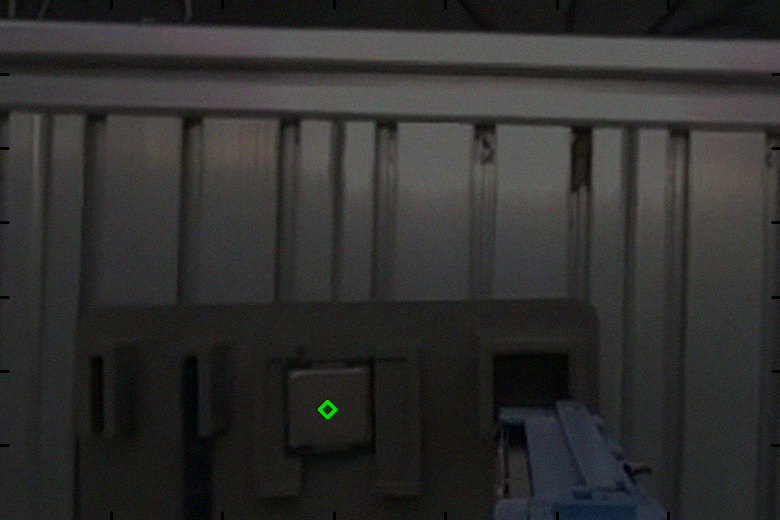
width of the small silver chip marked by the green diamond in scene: 0.03 metres
